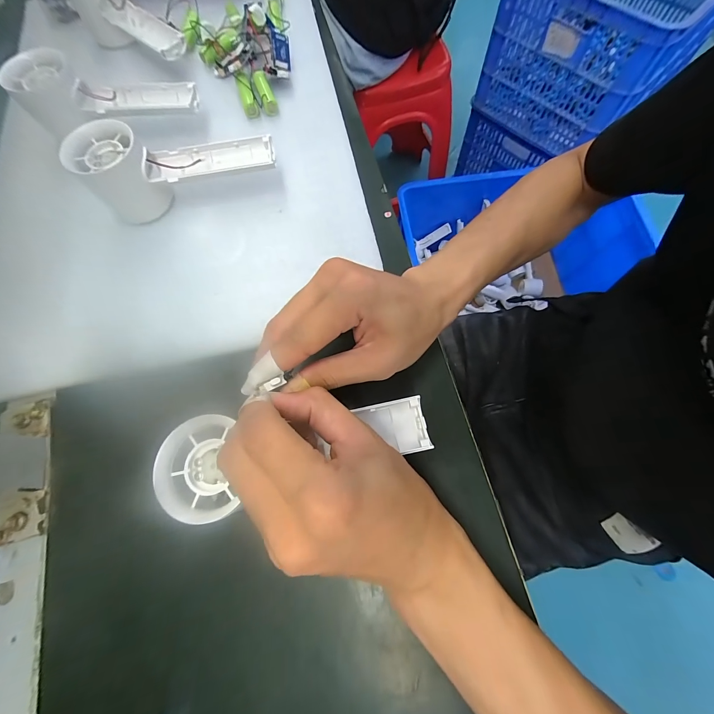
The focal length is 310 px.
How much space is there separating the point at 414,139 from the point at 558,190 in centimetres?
122.4

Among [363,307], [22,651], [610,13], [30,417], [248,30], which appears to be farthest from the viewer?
[610,13]

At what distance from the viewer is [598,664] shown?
0.308 meters

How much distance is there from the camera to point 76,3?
343mm

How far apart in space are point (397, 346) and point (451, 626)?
0.138m

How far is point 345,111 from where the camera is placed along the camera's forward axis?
323 millimetres

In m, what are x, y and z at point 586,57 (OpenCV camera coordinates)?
(0.531, -0.692, 0.726)

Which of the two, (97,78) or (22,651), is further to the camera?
(97,78)

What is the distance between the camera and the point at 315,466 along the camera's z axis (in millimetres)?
120

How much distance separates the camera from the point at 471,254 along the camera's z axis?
0.238 m

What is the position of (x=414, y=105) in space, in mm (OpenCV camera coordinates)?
(152, -661, 824)

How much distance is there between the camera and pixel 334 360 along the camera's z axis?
183 millimetres

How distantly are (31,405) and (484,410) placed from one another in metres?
0.448

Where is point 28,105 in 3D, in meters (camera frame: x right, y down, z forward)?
(-0.295, -0.226, 0.280)

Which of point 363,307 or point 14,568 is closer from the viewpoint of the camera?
point 363,307

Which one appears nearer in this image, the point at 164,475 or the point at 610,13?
the point at 164,475

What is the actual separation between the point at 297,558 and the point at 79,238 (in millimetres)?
336

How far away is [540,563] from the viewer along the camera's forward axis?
360mm

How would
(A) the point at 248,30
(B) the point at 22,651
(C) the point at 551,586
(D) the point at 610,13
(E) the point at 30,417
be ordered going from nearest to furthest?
(B) the point at 22,651 < (E) the point at 30,417 < (A) the point at 248,30 < (C) the point at 551,586 < (D) the point at 610,13

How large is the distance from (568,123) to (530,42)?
0.216 m

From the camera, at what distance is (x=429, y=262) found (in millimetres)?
243

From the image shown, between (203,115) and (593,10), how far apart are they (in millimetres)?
884

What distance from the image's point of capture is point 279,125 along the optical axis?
1.051ft
